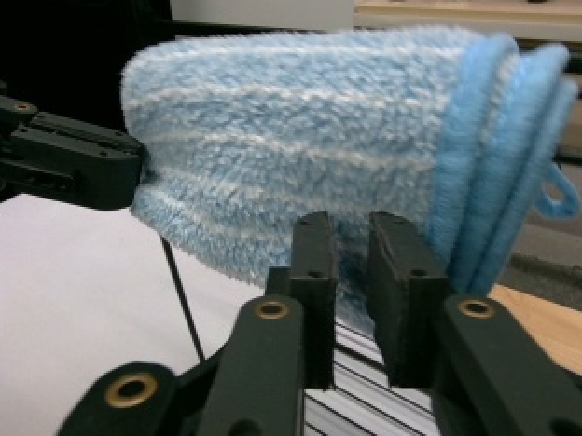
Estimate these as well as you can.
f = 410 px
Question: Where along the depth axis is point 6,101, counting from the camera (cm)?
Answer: 17 cm

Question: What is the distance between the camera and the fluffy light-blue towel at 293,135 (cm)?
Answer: 13 cm

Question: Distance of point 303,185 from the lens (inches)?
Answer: 5 in

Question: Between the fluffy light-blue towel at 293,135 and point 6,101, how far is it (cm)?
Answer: 12 cm

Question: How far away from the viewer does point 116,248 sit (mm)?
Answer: 520 mm

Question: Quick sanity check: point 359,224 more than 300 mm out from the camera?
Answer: No

